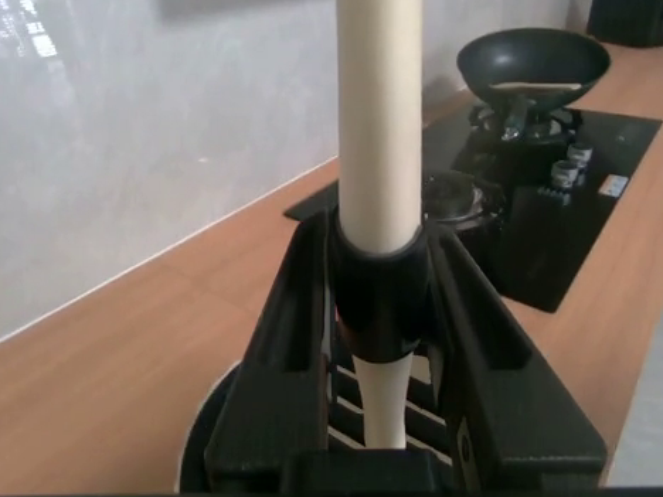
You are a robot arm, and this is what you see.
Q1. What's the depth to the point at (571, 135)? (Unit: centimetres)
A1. ~77.8cm

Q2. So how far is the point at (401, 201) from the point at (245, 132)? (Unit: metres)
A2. ~0.707m

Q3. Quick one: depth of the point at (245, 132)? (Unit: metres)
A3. ~0.751m

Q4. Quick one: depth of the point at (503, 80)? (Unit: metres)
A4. ~0.938m

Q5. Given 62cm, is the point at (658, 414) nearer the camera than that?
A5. No

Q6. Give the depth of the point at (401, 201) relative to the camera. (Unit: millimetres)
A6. ~83mm

